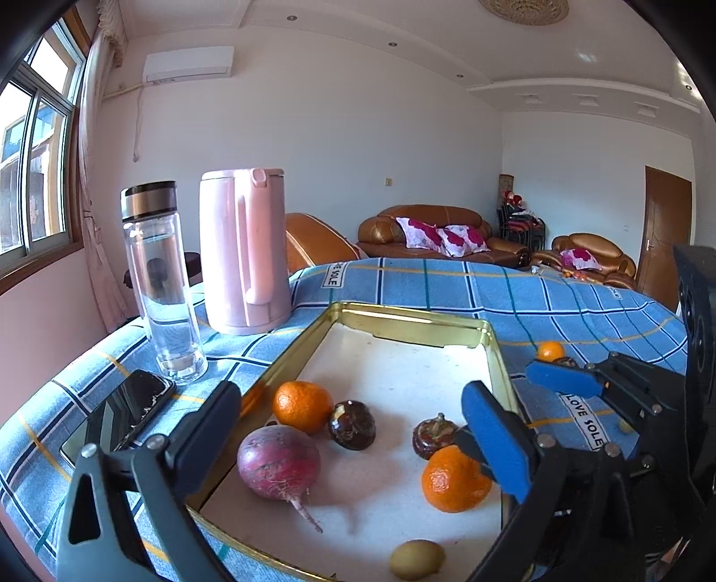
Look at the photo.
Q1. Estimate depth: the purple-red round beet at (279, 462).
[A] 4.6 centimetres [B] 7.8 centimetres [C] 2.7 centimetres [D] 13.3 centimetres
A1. [D]

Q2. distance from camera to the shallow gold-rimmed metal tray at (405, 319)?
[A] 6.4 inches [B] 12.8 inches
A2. [B]

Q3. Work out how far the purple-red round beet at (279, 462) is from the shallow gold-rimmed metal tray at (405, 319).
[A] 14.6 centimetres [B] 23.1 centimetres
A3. [B]

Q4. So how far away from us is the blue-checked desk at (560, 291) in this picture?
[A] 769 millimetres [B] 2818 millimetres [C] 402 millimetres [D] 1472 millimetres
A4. [C]

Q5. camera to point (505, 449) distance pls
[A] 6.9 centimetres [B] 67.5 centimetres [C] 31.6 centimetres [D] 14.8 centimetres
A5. [A]

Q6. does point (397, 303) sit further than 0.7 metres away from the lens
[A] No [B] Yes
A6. [A]

